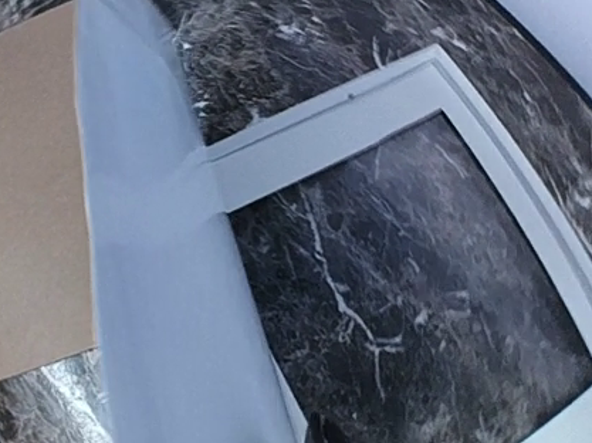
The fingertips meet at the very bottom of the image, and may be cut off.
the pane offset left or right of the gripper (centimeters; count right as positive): +15
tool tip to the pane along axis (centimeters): 24
